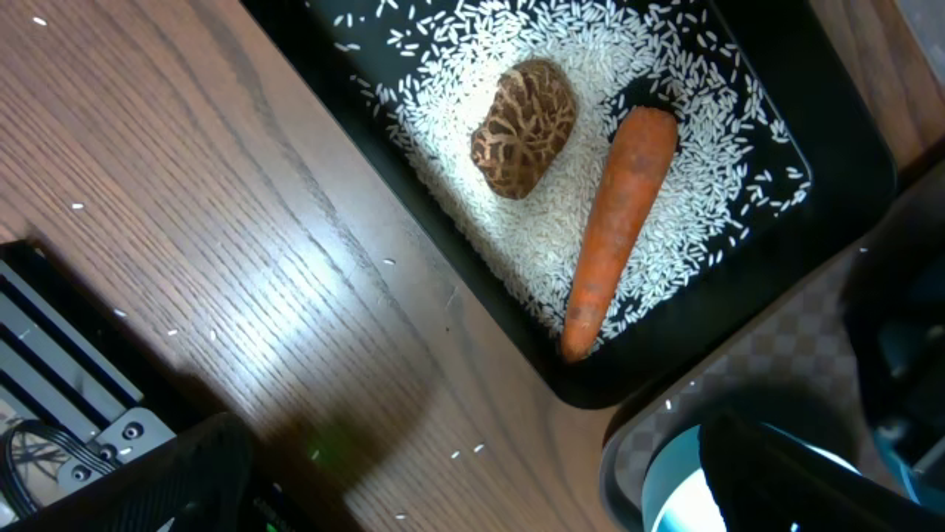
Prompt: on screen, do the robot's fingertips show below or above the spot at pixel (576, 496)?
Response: above

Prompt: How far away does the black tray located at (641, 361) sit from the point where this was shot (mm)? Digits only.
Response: 262

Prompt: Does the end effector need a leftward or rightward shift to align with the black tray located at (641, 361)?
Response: right

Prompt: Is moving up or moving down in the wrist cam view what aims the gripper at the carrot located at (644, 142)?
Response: up

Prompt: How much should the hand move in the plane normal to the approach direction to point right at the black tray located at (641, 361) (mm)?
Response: 91 to the right, 89 down

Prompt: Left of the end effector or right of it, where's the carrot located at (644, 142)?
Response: right

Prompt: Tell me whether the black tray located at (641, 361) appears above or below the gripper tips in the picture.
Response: above

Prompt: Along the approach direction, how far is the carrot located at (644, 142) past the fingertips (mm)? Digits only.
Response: 153

